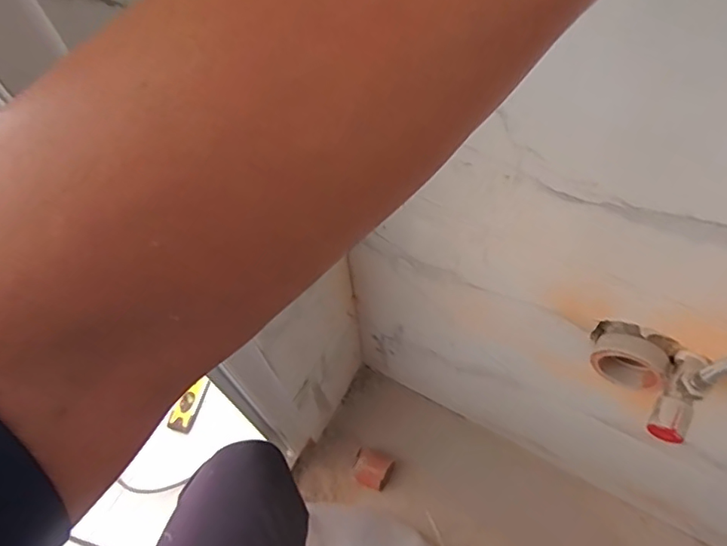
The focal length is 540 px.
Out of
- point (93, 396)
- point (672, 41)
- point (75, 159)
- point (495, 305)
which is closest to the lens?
point (75, 159)

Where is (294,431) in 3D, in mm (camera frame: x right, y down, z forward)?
(-107, 245, 828)

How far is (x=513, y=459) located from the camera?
2.932 feet

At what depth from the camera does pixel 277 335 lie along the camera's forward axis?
0.58 m

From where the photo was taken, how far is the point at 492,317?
0.60 m

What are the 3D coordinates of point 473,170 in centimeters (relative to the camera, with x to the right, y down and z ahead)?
(8.4, -7.8, 40.9)

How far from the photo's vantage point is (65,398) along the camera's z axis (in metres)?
0.13

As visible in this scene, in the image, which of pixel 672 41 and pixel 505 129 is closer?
pixel 672 41

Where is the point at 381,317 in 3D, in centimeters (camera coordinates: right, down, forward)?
(2.7, 6.7, 81.0)

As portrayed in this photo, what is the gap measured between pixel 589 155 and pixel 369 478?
0.69 m

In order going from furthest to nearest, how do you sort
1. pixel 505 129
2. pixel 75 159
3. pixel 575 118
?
pixel 505 129, pixel 575 118, pixel 75 159

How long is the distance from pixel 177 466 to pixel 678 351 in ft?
2.73

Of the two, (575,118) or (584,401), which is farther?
(584,401)

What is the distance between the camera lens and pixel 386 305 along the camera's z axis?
30.56 inches

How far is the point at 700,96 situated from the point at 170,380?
281 millimetres

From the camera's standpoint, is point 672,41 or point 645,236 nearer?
point 672,41

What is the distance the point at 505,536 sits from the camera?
862mm

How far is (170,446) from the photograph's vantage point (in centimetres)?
96.3

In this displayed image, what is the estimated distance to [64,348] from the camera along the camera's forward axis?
12.4cm

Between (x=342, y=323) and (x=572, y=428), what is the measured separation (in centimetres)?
35.4

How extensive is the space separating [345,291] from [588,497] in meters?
0.51

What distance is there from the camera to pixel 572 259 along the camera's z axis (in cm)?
45.4

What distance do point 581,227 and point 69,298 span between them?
1.233 ft
